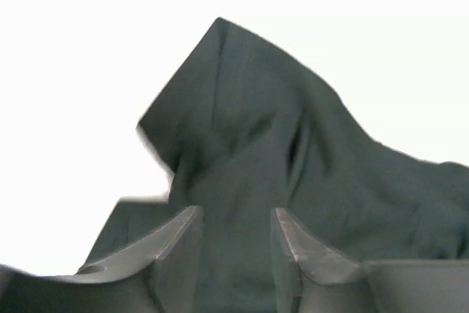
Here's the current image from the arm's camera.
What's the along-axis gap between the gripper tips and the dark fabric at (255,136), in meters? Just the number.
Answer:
0.105
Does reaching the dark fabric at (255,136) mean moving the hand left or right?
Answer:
right
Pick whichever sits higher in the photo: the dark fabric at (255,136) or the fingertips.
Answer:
the dark fabric at (255,136)
